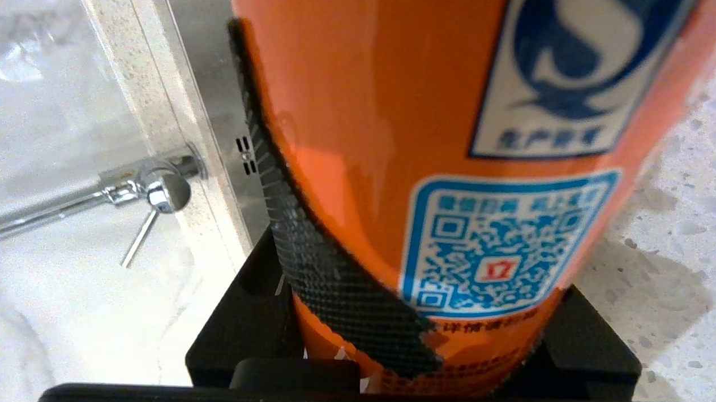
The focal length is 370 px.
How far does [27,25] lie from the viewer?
0.384 metres

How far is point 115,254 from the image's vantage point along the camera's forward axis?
0.490m

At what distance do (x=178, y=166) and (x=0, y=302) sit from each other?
26.0 cm

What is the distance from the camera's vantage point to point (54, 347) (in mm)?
473

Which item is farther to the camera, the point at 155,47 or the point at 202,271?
the point at 202,271

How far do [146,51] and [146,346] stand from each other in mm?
421

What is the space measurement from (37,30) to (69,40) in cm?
2.6

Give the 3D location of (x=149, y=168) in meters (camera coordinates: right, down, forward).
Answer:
(-0.233, -0.037, 0.413)

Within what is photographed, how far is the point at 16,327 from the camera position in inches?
17.46

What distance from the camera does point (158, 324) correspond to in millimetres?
556

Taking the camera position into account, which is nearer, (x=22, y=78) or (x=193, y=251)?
(x=22, y=78)

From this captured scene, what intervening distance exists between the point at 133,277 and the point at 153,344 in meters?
0.121

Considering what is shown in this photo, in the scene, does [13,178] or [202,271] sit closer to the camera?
[13,178]

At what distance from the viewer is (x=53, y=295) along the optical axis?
45.7 centimetres

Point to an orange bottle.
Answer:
(394,139)

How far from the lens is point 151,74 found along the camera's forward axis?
449 mm

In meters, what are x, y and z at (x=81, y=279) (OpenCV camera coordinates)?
(-0.355, 0.101, 0.472)

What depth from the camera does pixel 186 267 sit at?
22.02 inches
